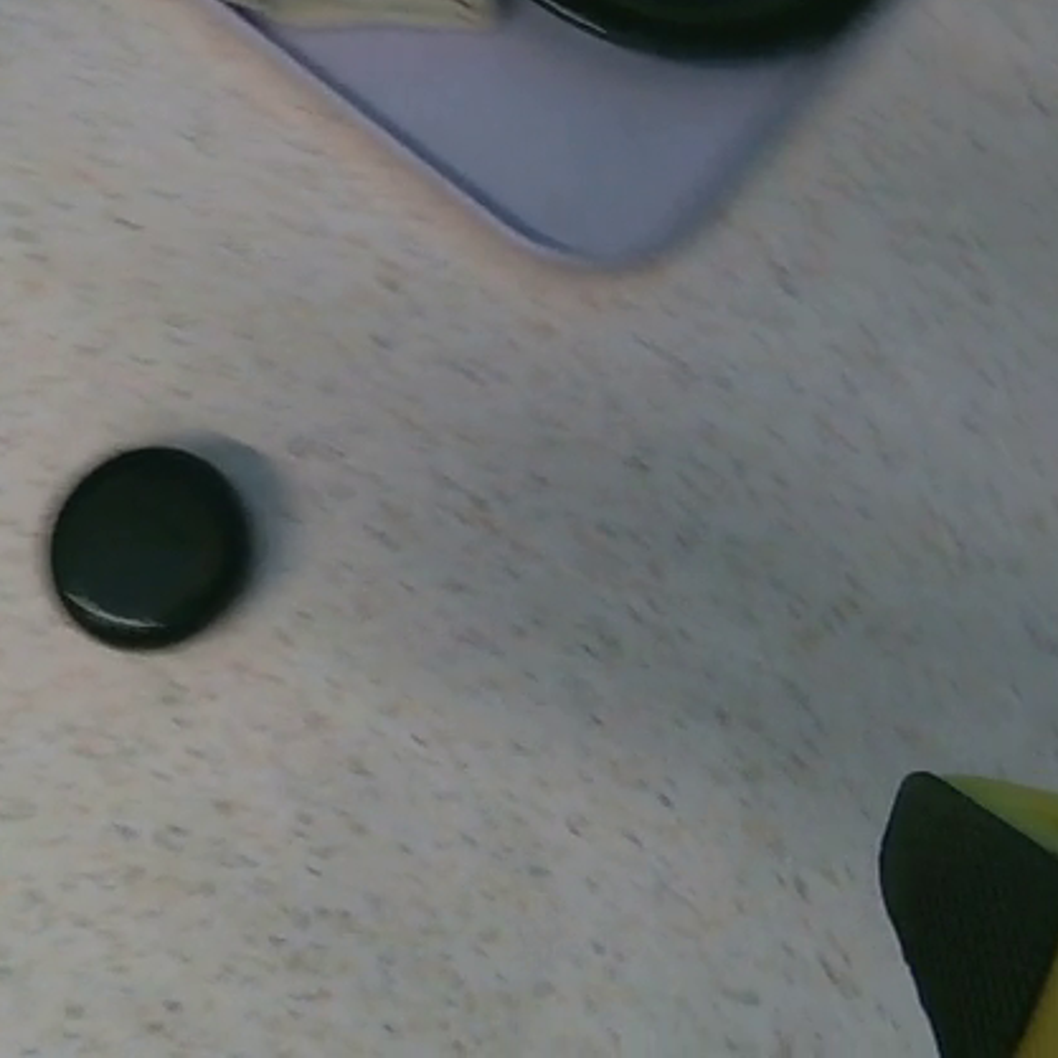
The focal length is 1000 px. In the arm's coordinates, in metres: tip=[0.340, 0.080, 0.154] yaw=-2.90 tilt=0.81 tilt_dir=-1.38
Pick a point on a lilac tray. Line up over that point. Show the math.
Lilac tray: pixel (589, 145)
Going straight down, the gripper lands at: (368, 822)
Gap right in the picture ≈ 0.064 m
Gap up in the picture ≈ 0.181 m
Picture right, in the arm's axes = (cos(yaw), sin(yaw)) = (cos(-2.90), sin(-2.90)) = (-0.971, -0.239)
Picture up, in the arm's axes = (-sin(yaw), cos(yaw)) = (0.239, -0.971)
Move = gap right × picture right + gap up × picture up = 0.064 × (-0.971, -0.239) + 0.181 × (0.239, -0.971) = (-0.019, -0.191) m
New position = tip + move = (0.340, 0.080) + (-0.019, -0.191) = (0.321, -0.111) m
Length of the move = √((-0.019)² + (-0.191)²) = 0.192 m
Lined up before moving (within 0.02 m)? 0.192 ≥ 0.02, so no
